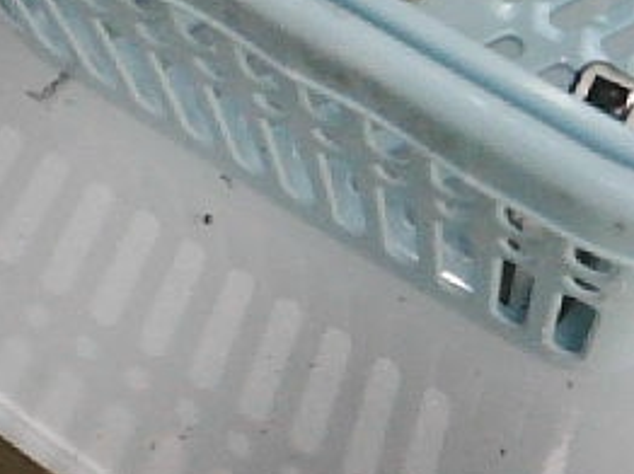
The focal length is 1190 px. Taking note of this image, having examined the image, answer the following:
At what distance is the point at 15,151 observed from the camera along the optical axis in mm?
426

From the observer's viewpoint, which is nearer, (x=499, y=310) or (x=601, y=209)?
(x=601, y=209)

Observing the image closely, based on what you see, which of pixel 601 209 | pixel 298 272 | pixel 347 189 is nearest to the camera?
pixel 601 209

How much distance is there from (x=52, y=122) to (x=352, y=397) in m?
0.144

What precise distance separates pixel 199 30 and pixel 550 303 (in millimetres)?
116

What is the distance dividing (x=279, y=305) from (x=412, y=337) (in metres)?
0.045

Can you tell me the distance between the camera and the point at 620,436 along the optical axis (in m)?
0.370

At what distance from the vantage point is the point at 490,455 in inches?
14.58

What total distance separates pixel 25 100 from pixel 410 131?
246mm

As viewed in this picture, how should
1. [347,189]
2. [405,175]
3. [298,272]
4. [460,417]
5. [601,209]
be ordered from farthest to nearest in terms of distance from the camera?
[298,272] > [460,417] > [347,189] > [405,175] > [601,209]

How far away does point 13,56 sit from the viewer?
44.2 centimetres

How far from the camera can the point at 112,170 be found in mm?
420

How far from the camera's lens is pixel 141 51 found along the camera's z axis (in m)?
0.354

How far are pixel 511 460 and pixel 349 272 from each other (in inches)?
3.27

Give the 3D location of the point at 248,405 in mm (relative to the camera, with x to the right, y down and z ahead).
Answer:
(-22, 53, 383)

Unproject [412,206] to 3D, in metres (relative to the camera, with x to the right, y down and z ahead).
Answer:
(0.026, -0.008, 0.321)

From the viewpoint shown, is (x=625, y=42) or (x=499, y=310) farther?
(x=625, y=42)

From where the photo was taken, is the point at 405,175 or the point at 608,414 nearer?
the point at 405,175

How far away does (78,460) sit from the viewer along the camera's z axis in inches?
14.96

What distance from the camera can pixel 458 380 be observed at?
1.250 ft

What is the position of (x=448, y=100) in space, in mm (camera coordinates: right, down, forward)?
(23, -24, 206)

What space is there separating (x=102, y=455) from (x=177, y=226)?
0.080 m

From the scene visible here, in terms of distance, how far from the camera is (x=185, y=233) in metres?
0.409
